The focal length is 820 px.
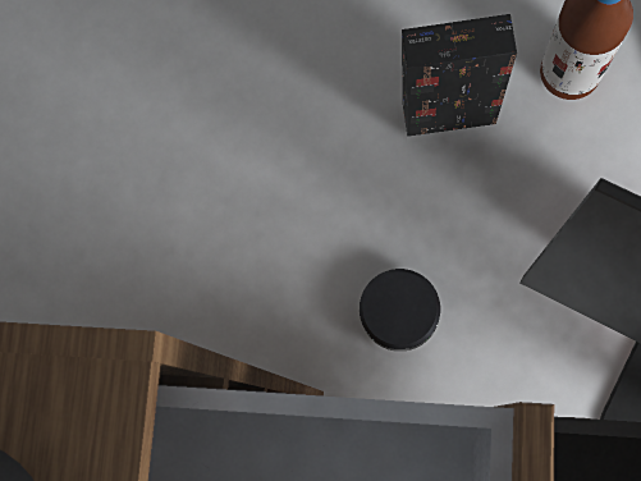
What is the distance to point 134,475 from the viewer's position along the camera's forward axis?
283 mm

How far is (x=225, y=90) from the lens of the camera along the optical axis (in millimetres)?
960

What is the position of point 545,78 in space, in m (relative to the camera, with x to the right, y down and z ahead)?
(0.250, -0.180, 0.907)

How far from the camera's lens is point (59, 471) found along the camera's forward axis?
286 millimetres

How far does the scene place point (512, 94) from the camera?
0.923m

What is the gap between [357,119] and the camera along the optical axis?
935 mm

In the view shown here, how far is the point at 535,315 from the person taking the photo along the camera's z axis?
867 mm

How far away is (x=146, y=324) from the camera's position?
35.79 inches

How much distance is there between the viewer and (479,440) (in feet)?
1.161

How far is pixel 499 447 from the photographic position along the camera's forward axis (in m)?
0.303
